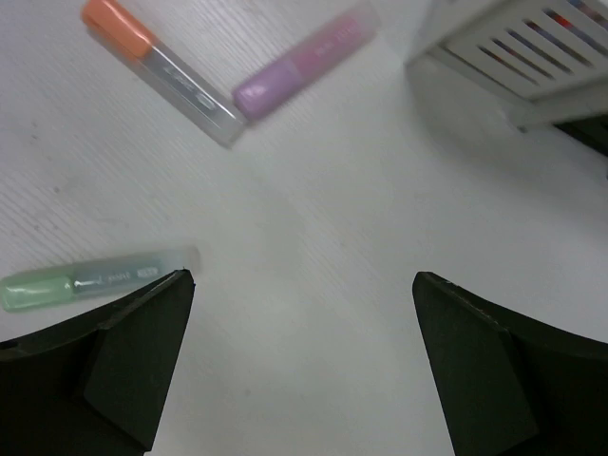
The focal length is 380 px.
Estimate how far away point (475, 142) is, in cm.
29.8
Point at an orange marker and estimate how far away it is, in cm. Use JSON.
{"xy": [191, 94], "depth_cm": 25.4}
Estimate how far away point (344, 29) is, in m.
0.270
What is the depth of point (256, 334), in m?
0.276
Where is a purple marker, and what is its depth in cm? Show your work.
Location: (340, 37)
Opposite edges: (296, 46), (318, 76)
Apparent size = √((318 - 296)² + (76 - 46)²) = 37 px
Physical size ≈ 2.5 cm
Distance = focal length × physical size / apparent size = 380 × 2.5 / 37 = 25.7 cm
